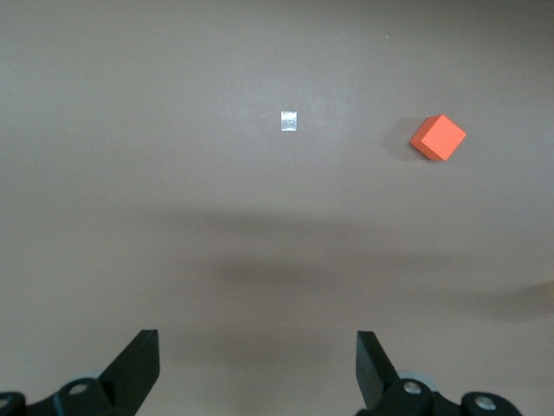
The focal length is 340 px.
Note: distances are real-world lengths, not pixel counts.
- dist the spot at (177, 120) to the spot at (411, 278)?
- 0.471 m
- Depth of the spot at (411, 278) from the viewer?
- 0.577 m
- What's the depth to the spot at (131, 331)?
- 0.592 m
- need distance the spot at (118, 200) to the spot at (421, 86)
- 0.523 m
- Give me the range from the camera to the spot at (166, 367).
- 0.605 m
